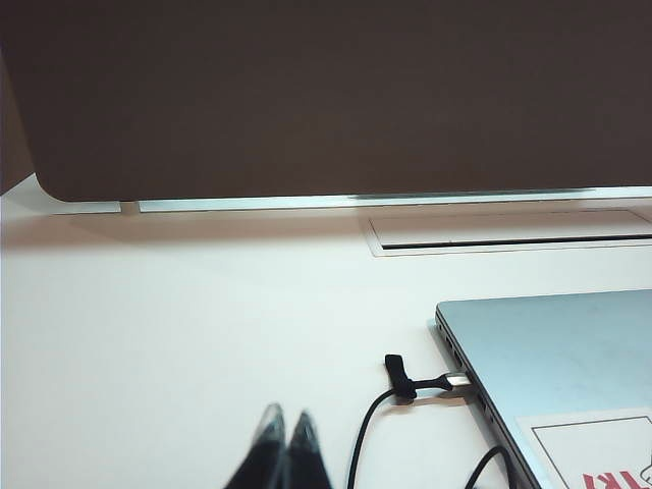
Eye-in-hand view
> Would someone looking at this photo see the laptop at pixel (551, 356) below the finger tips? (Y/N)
N
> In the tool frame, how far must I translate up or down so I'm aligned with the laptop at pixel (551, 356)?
down 6.1 in
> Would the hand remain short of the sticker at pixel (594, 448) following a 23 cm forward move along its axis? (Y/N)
N
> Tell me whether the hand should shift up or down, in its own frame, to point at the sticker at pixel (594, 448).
down
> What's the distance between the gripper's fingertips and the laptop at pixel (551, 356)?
11.8 in
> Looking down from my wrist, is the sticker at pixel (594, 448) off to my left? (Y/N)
N
